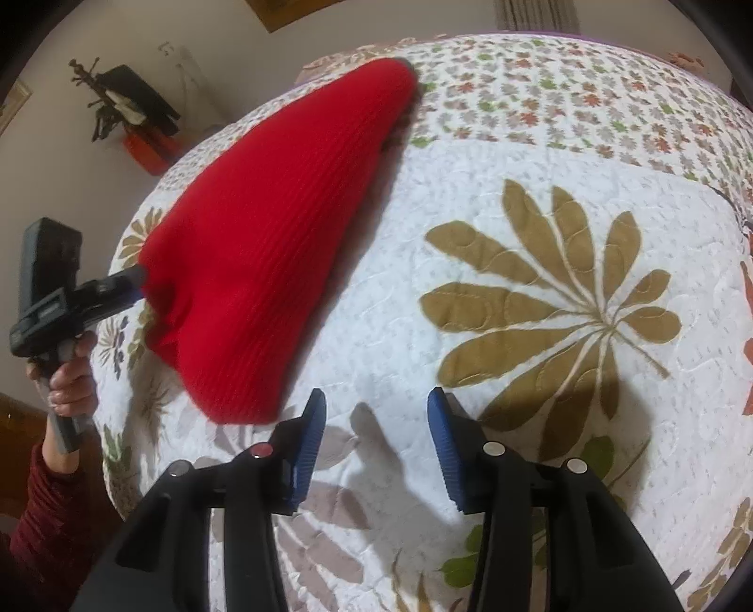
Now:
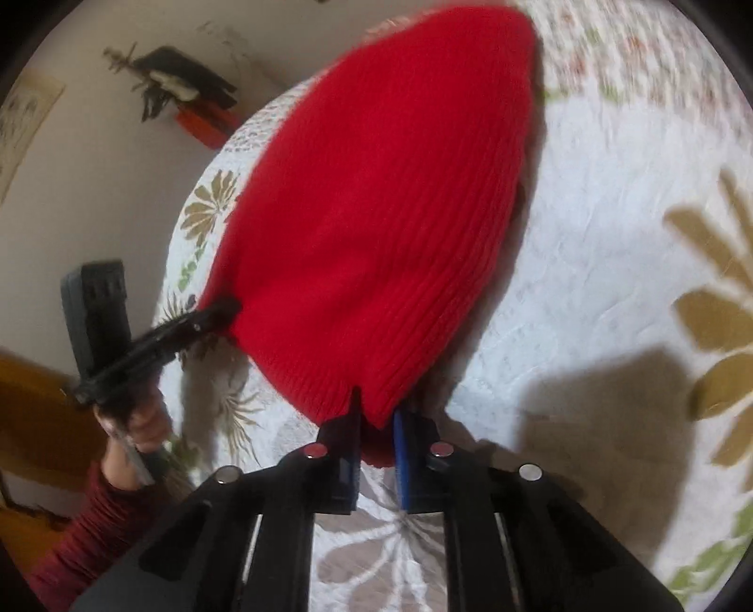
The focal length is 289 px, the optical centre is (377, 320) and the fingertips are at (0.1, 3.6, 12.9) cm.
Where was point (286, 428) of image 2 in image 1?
[184, 412]
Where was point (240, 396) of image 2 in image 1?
[157, 394]
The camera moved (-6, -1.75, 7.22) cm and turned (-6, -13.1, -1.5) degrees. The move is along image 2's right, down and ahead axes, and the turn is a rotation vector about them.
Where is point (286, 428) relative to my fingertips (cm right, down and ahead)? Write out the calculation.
Same point in image 1: (184, 412)
Lens distortion: too large to triangulate
Depth ≈ 17.1 cm
Right of the camera ≈ -5.9 cm
Down from the camera ≈ 7.0 cm
From the fingertips = (right, down, depth) − fingertips = (-5.9, 7.0, 17.1) − (0.1, 3.6, 12.9) = (-6.0, 3.4, 4.2) cm
Is that point where the fingertips would close? no
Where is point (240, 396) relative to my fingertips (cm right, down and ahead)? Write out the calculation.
Same point in image 1: (157, 394)
Lens distortion: too large to triangulate
Depth ≈ 20.8 cm
Right of the camera ≈ -11.0 cm
Down from the camera ≈ 6.1 cm
From the fingertips = (right, down, depth) − fingertips = (-11.0, 6.1, 20.8) − (0.1, 3.6, 12.9) = (-11.1, 2.5, 7.9) cm
Is that point where the fingertips would close? no
